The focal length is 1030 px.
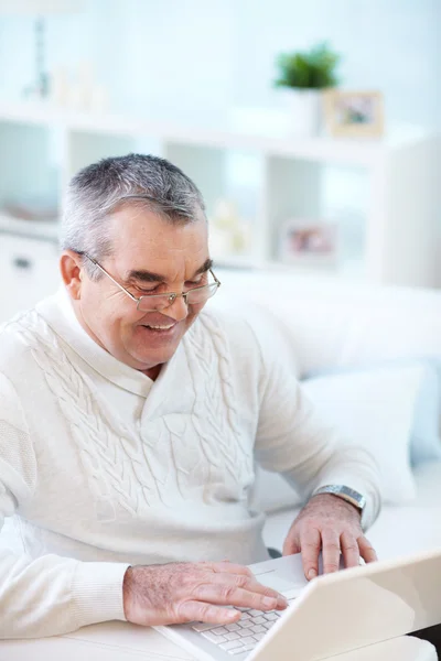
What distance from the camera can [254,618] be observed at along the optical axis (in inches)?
53.1

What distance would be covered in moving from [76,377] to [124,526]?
23 cm

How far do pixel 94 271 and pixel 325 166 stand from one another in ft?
7.92

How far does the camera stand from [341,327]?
247 centimetres

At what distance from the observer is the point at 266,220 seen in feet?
11.6

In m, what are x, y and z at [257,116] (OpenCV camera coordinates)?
(0.14, -0.82, 3.93)

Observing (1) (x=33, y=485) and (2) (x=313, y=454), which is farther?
(2) (x=313, y=454)

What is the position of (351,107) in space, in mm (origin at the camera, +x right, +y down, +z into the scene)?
(418, -714, 3289)

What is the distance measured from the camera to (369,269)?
327cm

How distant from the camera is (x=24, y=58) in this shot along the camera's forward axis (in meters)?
4.48

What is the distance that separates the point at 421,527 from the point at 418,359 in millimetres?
471

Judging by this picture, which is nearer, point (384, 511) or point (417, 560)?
point (417, 560)

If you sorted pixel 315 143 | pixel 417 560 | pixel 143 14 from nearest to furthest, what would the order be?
pixel 417 560 < pixel 315 143 < pixel 143 14

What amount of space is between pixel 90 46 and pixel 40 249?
1.05m

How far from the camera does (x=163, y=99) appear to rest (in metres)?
4.14

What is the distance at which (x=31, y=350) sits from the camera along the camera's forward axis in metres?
1.47

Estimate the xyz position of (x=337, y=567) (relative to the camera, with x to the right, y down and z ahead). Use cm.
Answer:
(17, 34, 149)

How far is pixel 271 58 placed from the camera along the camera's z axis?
386 centimetres

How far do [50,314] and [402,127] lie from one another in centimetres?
235

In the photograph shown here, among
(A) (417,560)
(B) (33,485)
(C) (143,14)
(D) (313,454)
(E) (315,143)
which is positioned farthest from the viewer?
(C) (143,14)

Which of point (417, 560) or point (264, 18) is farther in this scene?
point (264, 18)

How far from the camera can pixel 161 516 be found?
60.1 inches

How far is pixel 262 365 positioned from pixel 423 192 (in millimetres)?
1971
